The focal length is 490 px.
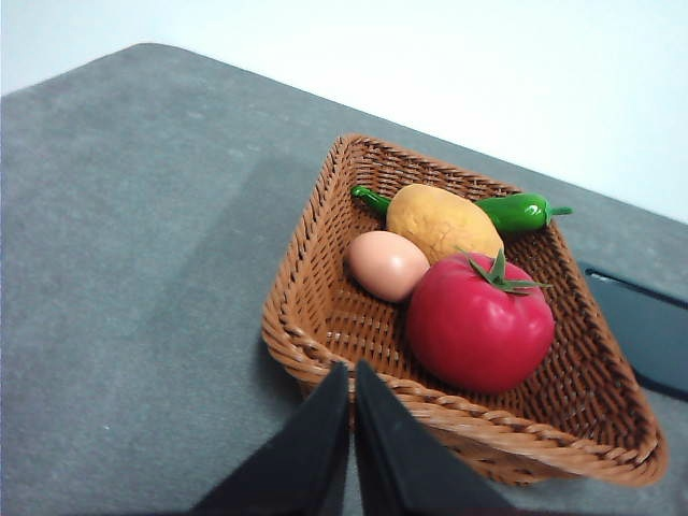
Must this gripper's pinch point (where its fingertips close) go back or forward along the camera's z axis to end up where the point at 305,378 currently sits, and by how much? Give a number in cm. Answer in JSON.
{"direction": "forward", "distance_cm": 7.2}

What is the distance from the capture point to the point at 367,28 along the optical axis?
25.45 inches

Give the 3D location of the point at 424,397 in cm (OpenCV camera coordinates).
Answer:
(3.0, 5.8, 20.3)

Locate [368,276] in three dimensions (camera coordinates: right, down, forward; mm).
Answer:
(10, 12, 314)

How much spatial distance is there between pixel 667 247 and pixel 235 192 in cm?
57.5

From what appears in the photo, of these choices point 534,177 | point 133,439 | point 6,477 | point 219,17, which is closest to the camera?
point 6,477

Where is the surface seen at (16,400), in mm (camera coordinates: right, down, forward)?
(-143, 61, 209)

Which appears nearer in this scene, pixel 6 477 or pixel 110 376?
pixel 6 477

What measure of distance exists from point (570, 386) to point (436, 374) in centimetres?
8.1

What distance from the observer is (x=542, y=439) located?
20.4 cm

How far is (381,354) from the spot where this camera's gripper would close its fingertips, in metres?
0.17

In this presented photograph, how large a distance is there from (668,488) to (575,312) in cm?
11.6

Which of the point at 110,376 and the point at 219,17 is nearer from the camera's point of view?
the point at 110,376

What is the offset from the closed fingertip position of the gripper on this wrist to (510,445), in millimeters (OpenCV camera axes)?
(63, 47, 77)

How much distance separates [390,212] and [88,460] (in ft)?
0.80

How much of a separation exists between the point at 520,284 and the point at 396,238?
0.292ft

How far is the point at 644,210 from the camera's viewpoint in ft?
2.52

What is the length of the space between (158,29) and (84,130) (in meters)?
0.33

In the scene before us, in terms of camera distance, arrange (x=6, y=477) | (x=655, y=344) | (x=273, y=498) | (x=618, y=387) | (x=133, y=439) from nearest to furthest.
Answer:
(x=273, y=498)
(x=6, y=477)
(x=133, y=439)
(x=618, y=387)
(x=655, y=344)

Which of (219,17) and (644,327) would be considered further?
(219,17)

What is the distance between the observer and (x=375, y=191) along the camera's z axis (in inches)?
17.43

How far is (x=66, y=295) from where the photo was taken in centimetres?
26.3

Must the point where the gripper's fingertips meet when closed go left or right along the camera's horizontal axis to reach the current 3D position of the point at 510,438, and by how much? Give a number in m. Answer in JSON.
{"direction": "right", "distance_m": 0.063}

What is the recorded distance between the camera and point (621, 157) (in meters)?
0.72

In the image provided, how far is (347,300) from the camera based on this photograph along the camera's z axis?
12.66 inches

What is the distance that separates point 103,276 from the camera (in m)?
0.28

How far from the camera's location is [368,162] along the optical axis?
0.43 m
